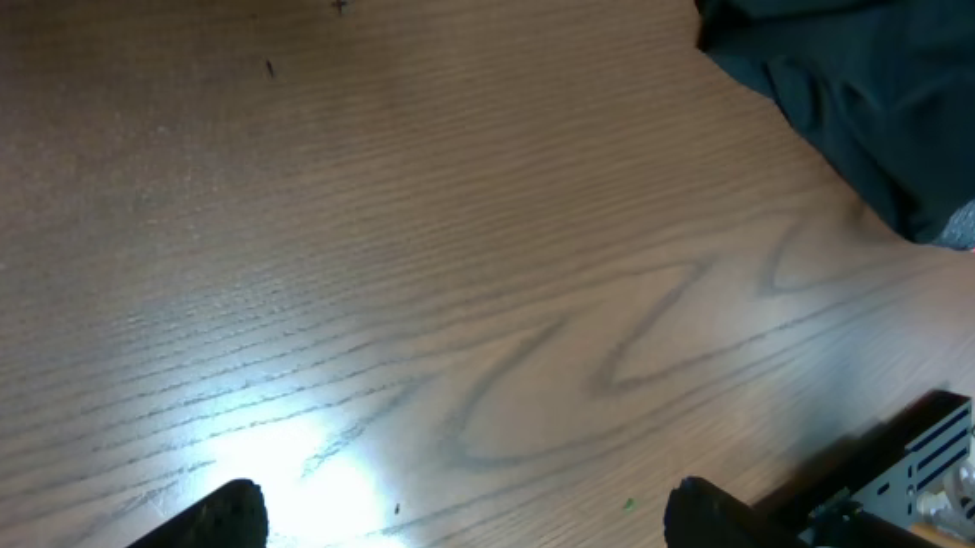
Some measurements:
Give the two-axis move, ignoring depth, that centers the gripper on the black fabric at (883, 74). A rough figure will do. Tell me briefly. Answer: About 24 cm right and 5 cm up.
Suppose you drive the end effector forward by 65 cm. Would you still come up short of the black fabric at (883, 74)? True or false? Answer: false
